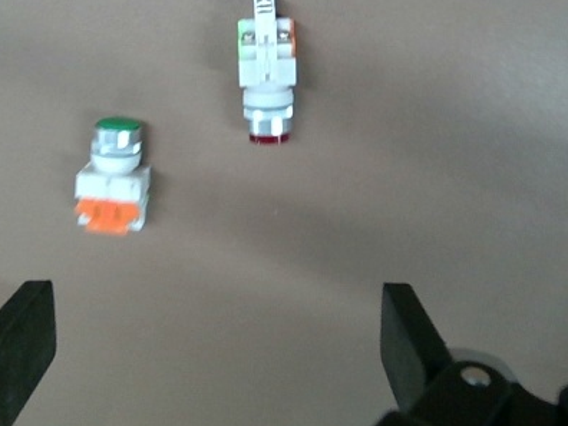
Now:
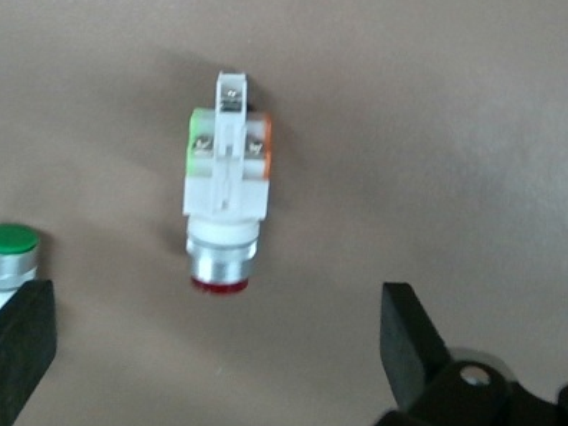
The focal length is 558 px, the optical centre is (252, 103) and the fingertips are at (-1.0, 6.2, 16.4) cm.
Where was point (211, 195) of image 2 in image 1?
[257, 71]
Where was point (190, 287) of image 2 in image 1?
[249, 144]
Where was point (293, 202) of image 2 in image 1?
[317, 82]
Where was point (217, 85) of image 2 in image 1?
out of view
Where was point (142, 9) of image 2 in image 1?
out of view
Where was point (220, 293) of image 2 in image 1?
[270, 143]
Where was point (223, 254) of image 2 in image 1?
[269, 114]
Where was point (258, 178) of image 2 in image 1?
[288, 57]
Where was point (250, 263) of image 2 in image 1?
[289, 121]
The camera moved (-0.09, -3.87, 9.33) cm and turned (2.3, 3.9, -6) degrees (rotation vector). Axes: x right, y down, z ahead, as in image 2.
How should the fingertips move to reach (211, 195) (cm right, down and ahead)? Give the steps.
In image 1: (257, 71)
Lens distortion: small
Corrected for the turn = (257, 71) rotated by (-2.3, -3.9, 6) degrees = (221, 92)
Disparity in y = 92 - 195 = -103 px
Pixels from centre = 92 - 103 = -11 px
Depth = (focal length * move down - pixels from centre * move ahead) / disparity = (558 * (-3.87) - (-11) * 9.33) / (-103) = (-2159.46 - (-102.63)) / (-103) = -2056.83 / (-103) = 20.0 cm
Right of the camera = (x - centre x) * depth / focal length = (211 - 252) * 20.0 / 558 = -1.5 cm
Down from the camera = (y - centre y) * depth / focal length = (195 - 103) * 20.0 / 558 = 3.3 cm
Offset = (right, down, depth) - fingertips = (-1.5, 3.3, 20.0) - (-1.0, 6.2, 16.4) = (-0.5, -2.9, 3.6) cm
If I closed now, would that point be between the fingertips? no
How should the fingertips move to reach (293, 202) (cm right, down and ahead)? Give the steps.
In image 1: (317, 82)
Lens distortion: small
Corrected for the turn = (317, 82) rotated by (-2.3, -3.9, 6) degrees = (279, 109)
Disparity in y = 109 - 202 = -93 px
Pixels from centre = 109 - 103 = 6 px
Depth = (focal length * move down - pixels from centre * move ahead) / disparity = (558 * (-3.87) - 6 * 9.33) / (-93) = (-2159.46 - 55.98) / (-93) = -2215.44 / (-93) = 23.8 cm
Right of the camera = (x - centre x) * depth / focal length = (293 - 252) * 23.8 / 558 = 1.7 cm
Down from the camera = (y - centre y) * depth / focal length = (202 - 103) * 23.8 / 558 = 4.2 cm
Offset = (right, down, depth) - fingertips = (1.7, 4.2, 23.8) - (-1.0, 6.2, 16.4) = (2.7, -2.0, 7.4) cm
If I closed now, would that point be between the fingertips? no
